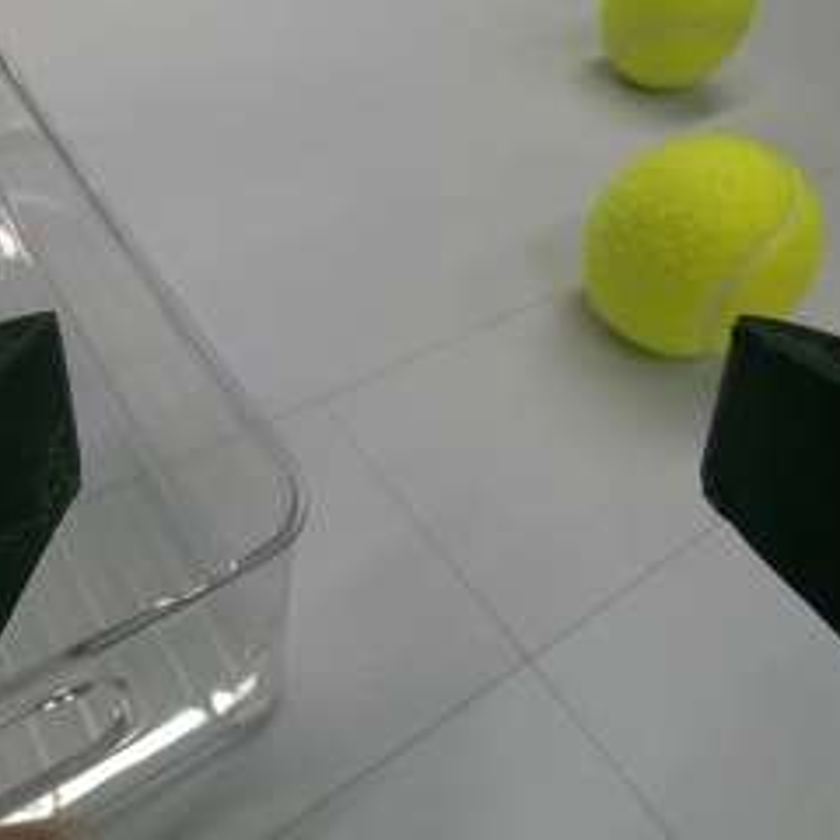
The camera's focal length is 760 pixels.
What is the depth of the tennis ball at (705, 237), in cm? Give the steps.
True span ≈ 6.0 cm
Opposite edges: (705, 138), (705, 351)
Span in pixels = 351 - 138 = 213 px
Distance = focal length · true span / span in pixels = 760 · 6.0 / 213 = 21.4 cm
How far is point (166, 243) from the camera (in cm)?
26.0
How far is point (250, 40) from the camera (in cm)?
36.5
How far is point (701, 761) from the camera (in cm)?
16.6
